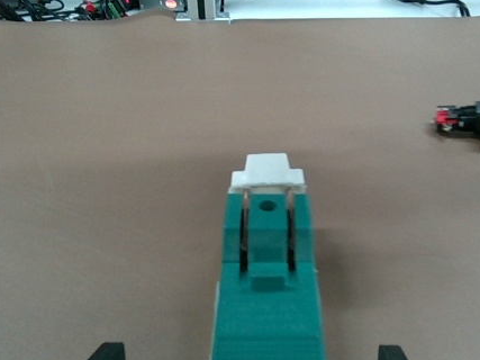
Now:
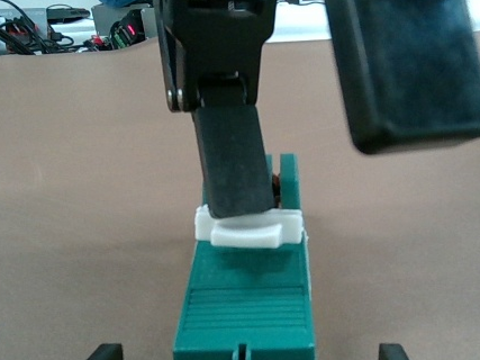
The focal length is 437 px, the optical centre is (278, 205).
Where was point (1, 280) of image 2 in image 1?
[29, 303]
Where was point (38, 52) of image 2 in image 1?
[28, 17]
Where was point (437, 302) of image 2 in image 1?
[431, 338]
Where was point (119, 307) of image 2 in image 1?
[144, 336]
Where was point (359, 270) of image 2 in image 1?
[361, 302]
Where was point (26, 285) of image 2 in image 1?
[53, 309]
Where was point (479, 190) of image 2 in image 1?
[472, 216]
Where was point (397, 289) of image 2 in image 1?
[395, 324]
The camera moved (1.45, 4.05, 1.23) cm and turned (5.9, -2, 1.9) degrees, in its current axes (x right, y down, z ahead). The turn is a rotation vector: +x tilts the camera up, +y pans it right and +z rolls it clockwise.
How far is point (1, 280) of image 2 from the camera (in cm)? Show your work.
In image 1: (29, 303)
Lens distortion: small
With the camera's turn undone = (29, 303) rotated by (-5.9, 2, -1.9) degrees = (46, 357)
Parallax in y = 357 - 280 = 77 px
Pixels from centre = 357 - 205 = 152 px
Depth = (focal length · move down - pixels from centre · move ahead) / parallax = (437 · 4.05 - 152 · 1.23) / 77 = (1769.85 - 186.96) / 77 = 1582.89 / 77 = 20.6 cm
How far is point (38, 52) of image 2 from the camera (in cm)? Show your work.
In image 1: (28, 17)
Lens distortion: small
With the camera's turn undone = (28, 17) rotated by (-5.9, 2, -1.9) degrees = (51, 79)
Parallax in y = 79 - 52 = 27 px
Pixels from centre = 79 - 205 = -126 px
Depth = (focal length · move down - pixels from centre · move ahead) / parallax = (437 · 4.05 - (-126) · 1.23) / 27 = (1769.85 - (-154.98)) / 27 = 1924.83 / 27 = 71.3 cm
